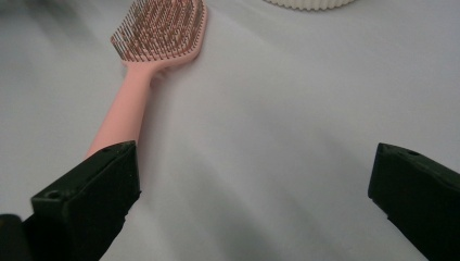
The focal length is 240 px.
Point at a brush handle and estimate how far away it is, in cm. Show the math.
Position in the image: (120, 127)
Endpoints: (111, 107), (141, 122)
Size in the image = sqrt((141 - 111)^2 + (122 - 107)^2) = 34 px
Actual size: about 2.3 cm
Distance from the camera = focal length * actual size / size in the image = 240 * 2.3 / 34 = 16.2 cm
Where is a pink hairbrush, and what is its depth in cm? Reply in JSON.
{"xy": [157, 37], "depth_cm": 21.5}
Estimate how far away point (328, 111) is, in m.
0.165
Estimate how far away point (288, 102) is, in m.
0.174
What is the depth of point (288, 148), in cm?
15.4
